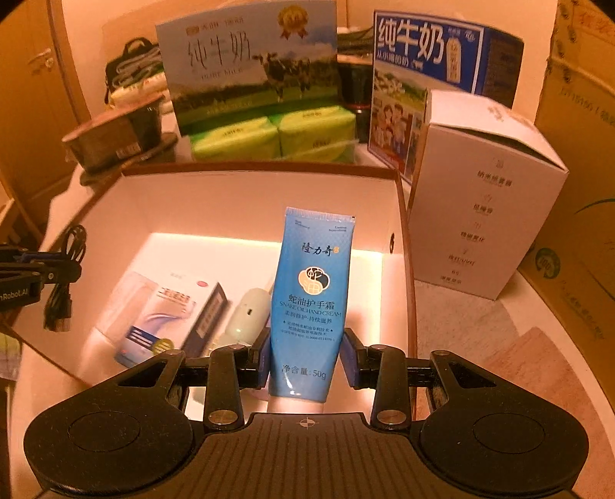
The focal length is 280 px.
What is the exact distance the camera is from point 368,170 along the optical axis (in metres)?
0.262

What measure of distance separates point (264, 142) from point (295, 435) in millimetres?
413

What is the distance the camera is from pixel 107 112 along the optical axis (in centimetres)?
38.6

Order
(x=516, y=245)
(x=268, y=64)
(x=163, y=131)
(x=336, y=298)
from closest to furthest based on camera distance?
(x=336, y=298) → (x=516, y=245) → (x=268, y=64) → (x=163, y=131)

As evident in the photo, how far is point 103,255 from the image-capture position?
0.973ft

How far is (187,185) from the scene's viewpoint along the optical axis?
308 mm

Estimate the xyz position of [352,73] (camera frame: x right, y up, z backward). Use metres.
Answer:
(0.081, 0.343, -0.426)

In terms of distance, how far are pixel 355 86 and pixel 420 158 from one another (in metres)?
0.334

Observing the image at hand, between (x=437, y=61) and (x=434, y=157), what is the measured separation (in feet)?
0.643

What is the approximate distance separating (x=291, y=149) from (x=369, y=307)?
271 millimetres

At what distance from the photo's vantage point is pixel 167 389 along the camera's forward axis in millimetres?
64

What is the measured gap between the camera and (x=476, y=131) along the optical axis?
17.8 cm

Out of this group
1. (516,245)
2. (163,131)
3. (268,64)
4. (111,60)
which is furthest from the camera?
(111,60)

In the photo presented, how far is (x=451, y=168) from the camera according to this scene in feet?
0.671

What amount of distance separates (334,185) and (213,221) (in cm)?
16.2

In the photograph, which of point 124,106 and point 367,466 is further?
point 124,106

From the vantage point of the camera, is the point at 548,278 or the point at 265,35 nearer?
the point at 548,278

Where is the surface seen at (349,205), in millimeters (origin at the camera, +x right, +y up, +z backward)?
(44, 63, -293)

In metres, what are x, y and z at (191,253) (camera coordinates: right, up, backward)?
(-0.152, 0.015, -0.356)

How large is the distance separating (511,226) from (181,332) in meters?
0.317

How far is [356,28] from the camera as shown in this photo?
1.022 meters

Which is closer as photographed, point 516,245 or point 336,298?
point 336,298

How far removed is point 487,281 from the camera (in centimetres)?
27.1
